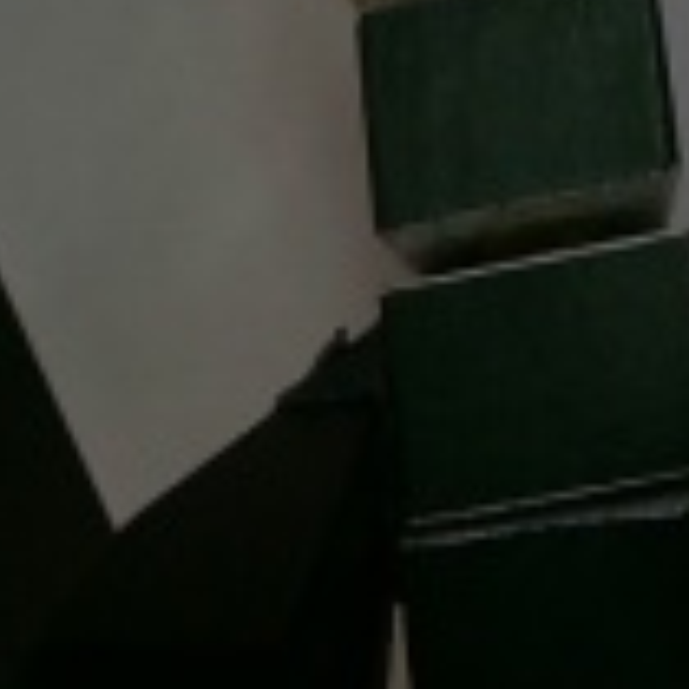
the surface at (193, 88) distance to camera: 185 millimetres.
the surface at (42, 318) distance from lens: 192 millimetres.
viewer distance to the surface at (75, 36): 192 millimetres.
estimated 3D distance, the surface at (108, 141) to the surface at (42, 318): 26 millimetres.
